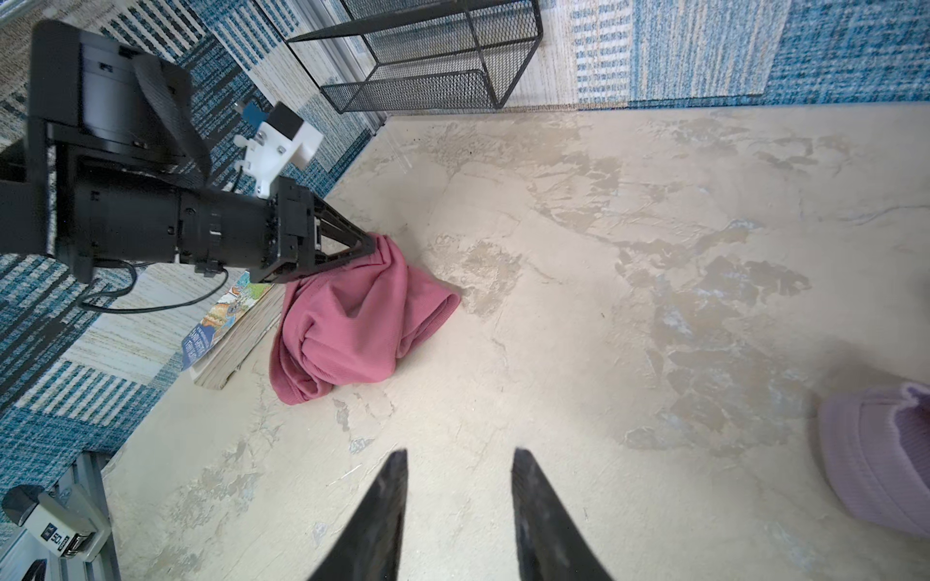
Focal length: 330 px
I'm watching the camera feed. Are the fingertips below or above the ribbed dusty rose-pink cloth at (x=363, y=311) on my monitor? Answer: Below.
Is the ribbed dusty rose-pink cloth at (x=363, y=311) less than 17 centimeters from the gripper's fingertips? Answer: No.
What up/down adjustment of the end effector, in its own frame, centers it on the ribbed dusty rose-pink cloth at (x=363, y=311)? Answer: 6.9 centimeters down.
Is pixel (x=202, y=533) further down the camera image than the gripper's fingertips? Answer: Yes.
